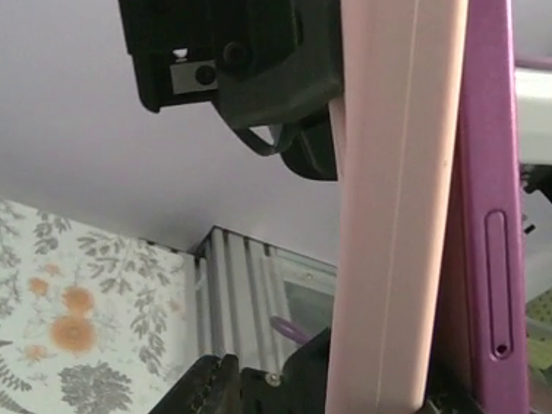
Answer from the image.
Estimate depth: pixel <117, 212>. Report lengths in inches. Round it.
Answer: 30 in.
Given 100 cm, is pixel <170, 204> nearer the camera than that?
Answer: Yes.
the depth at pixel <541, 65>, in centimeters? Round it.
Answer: 35 cm.
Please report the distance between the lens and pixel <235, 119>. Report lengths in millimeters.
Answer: 170 mm.
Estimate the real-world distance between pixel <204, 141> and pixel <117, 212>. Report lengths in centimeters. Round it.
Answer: 13 cm.
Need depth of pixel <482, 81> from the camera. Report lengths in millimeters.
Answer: 73 mm.
